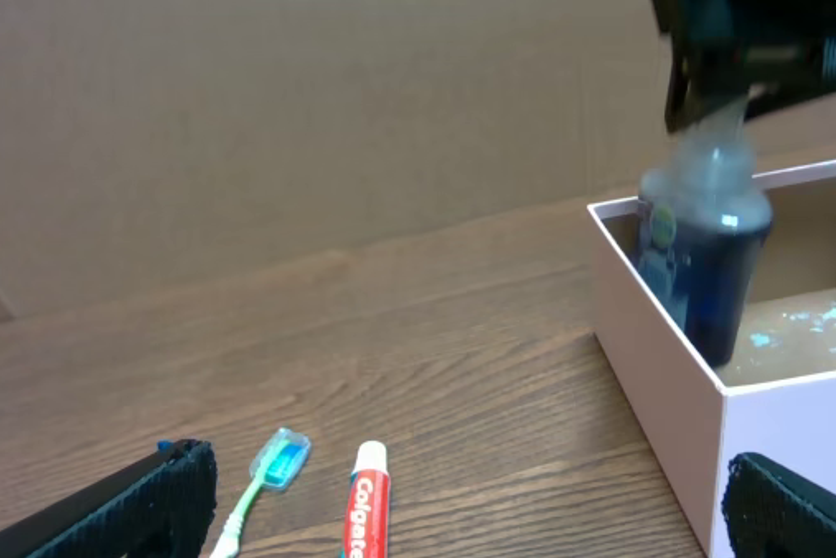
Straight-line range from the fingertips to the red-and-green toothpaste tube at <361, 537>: 19.7cm.
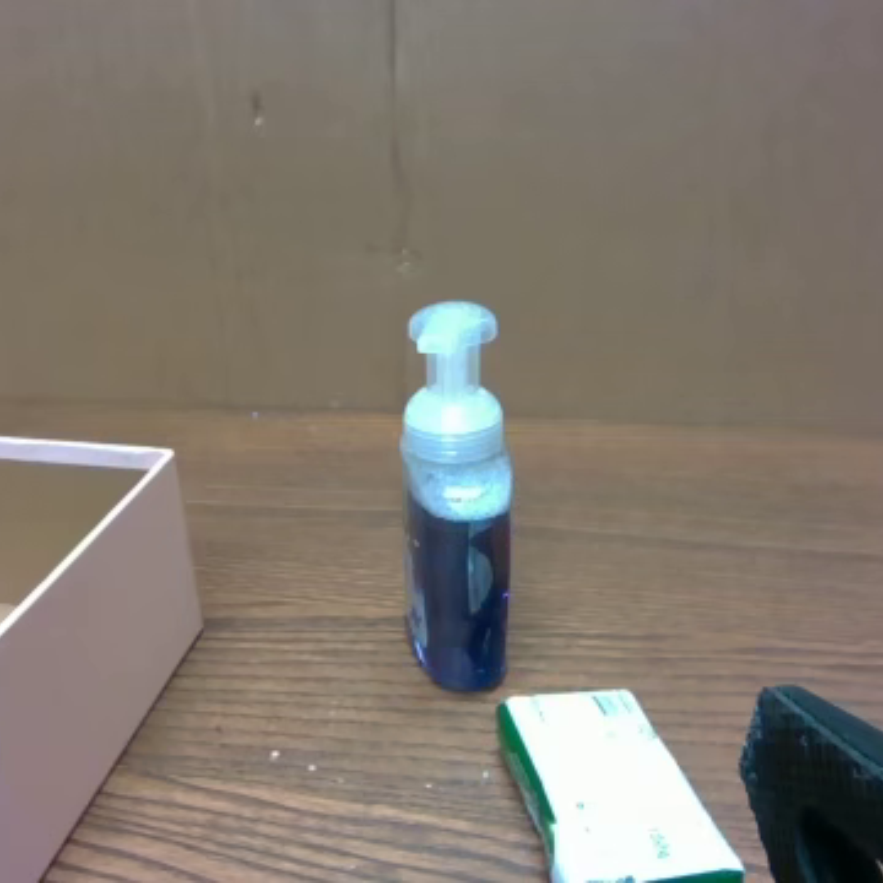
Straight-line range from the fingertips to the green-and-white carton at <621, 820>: 20.8cm.
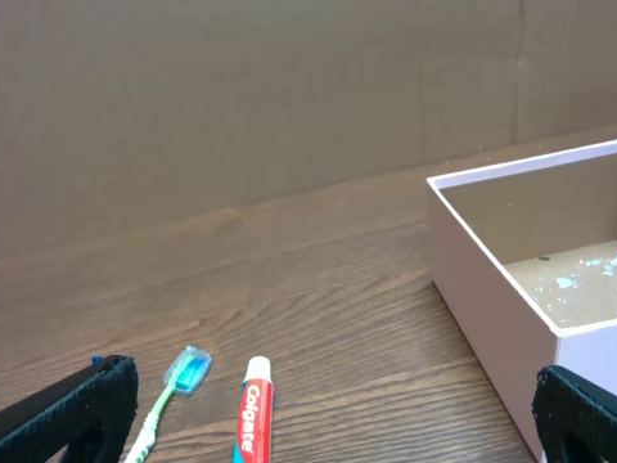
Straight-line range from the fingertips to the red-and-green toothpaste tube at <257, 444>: 19.4cm.
